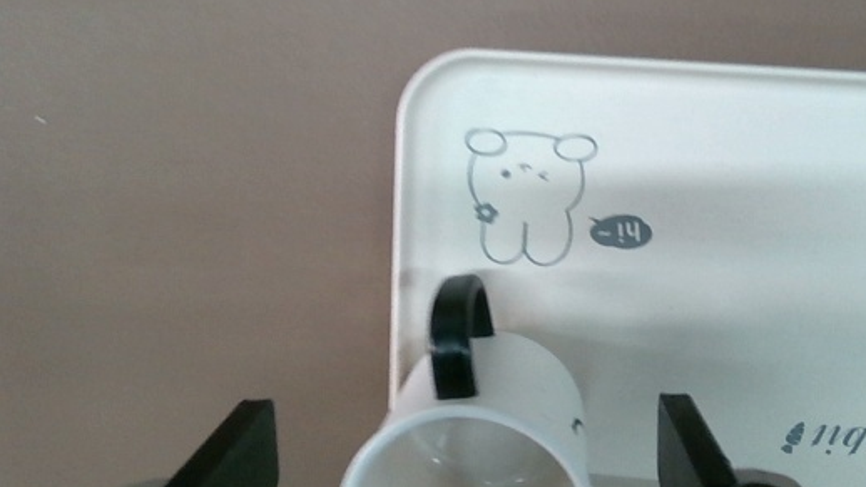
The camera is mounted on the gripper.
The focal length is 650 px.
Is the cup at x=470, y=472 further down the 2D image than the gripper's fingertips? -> Yes.
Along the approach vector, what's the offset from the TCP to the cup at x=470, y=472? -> Close to 6 in.
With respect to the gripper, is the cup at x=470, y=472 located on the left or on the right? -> It's left for the cup at x=470, y=472.
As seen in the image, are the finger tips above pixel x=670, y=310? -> No.
